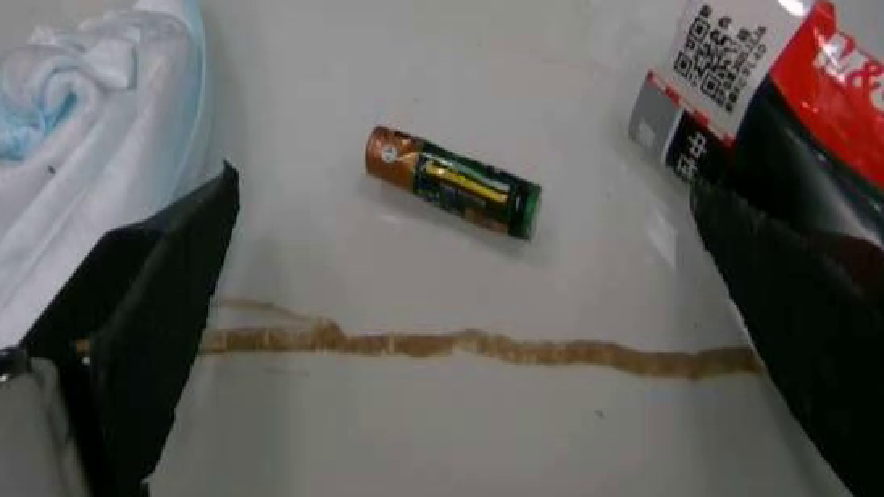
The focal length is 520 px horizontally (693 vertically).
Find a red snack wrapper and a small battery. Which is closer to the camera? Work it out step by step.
Red snack wrapper: at (841, 120), depth ~ 9.0 cm
Small battery: at (454, 181), depth ~ 12.0 cm
Depths: 9.0 < 12.0
Closer to the camera: red snack wrapper
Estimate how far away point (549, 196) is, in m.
0.124
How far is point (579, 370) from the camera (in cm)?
10.0
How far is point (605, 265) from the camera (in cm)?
11.2
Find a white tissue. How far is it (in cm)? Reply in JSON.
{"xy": [50, 152], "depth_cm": 12.7}
